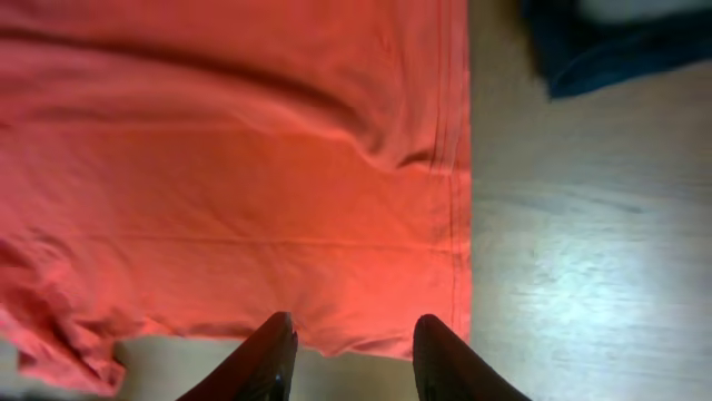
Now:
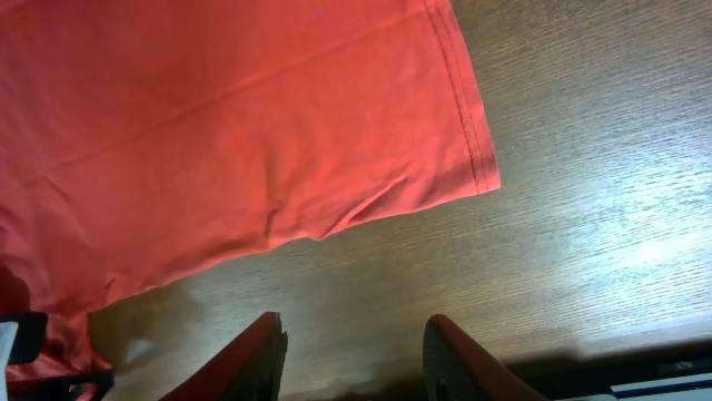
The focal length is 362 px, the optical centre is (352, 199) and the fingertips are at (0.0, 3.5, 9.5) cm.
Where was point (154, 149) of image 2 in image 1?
[211, 253]
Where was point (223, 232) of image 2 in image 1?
[250, 323]
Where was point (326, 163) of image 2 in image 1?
[345, 310]
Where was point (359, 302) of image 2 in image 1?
[346, 399]
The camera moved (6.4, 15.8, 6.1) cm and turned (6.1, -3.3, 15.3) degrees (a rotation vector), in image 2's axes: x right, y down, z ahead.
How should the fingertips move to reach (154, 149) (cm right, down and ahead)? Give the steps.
In image 1: (211, 253)
Lens distortion: small
With the camera's turn undone = (211, 253) rotated by (-6.1, 3.3, -15.3) degrees = (255, 324)
Disparity in y = 324 - 149 = 175 px
Pixels from centre = 324 - 199 = 125 px
Depth = (focal length · move down - pixels from centre · move ahead) / disparity = (362 · 15.8 - 125 · 6.1) / 175 = (5719.6 - 762.5) / 175 = 4957.1 / 175 = 28.3 cm
Right of the camera ≈ -15.7 cm
Down from the camera ≈ -3.9 cm
Offset = (right, down, depth) - fingertips = (-15.7, -3.9, 28.3) - (0.0, 3.5, 9.5) = (-15.7, -7.4, 18.8) cm
Is that point where the fingertips would close? no
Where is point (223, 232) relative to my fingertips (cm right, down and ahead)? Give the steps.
In image 1: (250, 323)
Lens distortion: small
With the camera's turn undone = (250, 323) rotated by (-6.1, 3.3, -15.3) degrees = (310, 387)
Disparity in y = 387 - 232 = 155 px
Pixels from centre = 387 - 199 = 188 px
Depth = (focal length · move down - pixels from centre · move ahead) / disparity = (362 · 15.8 - 188 · 6.1) / 155 = (5719.6 - 1146.8) / 155 = 4572.8 / 155 = 29.5 cm
Right of the camera = (x - centre x) · depth / focal length = (223 - 352) · 29.5 / 362 = -10.5 cm
Down from the camera = (y - centre y) · depth / focal length = (232 - 199) · 29.5 / 362 = 2.7 cm
Offset = (right, down, depth) - fingertips = (-10.5, 2.7, 29.5) - (0.0, 3.5, 9.5) = (-10.5, -0.8, 20.0) cm
Is that point where the fingertips would close? no
